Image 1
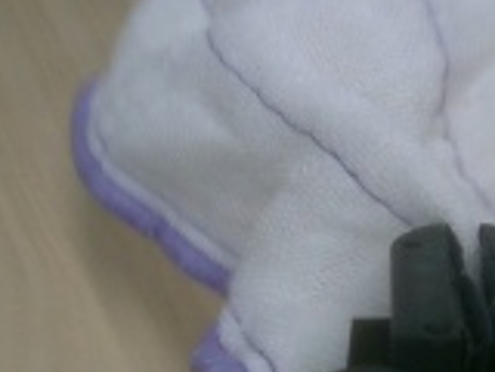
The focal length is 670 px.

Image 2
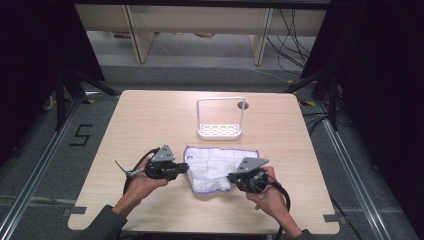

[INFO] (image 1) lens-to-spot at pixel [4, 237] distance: 201 millimetres
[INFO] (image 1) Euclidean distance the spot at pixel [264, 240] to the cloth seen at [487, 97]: 96 millimetres
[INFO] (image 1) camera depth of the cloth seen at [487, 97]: 179 millimetres
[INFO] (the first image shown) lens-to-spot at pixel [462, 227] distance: 109 millimetres
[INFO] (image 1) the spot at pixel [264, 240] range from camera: 116 millimetres
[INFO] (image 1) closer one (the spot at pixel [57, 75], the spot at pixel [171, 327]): the spot at pixel [171, 327]
